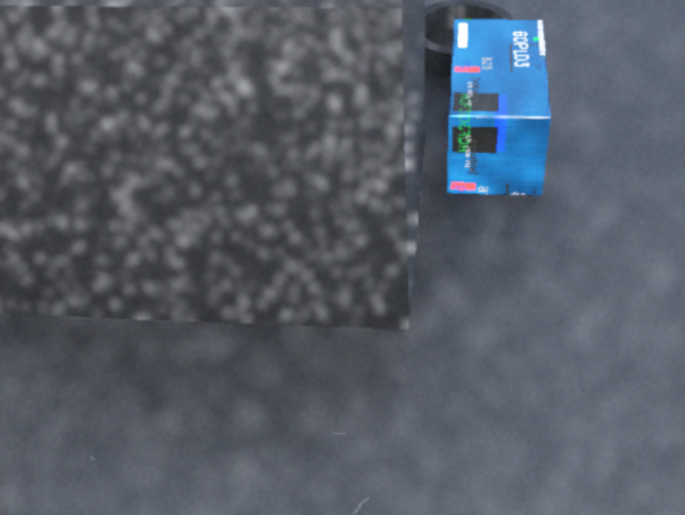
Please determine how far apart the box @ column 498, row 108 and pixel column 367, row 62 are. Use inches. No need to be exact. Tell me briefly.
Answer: Approximately 8 inches.
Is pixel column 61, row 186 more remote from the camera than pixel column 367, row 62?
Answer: yes
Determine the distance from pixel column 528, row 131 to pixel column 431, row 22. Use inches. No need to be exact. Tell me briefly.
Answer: Looks like 10 inches.
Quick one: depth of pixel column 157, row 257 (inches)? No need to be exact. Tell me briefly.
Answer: I'd estimate 21 inches.
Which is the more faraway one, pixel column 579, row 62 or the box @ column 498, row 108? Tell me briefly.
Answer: That would be pixel column 579, row 62.
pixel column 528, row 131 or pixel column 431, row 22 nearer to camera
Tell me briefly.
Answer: Pixel column 528, row 131.
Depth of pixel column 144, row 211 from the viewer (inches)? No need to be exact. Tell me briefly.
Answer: I'd say 20 inches.
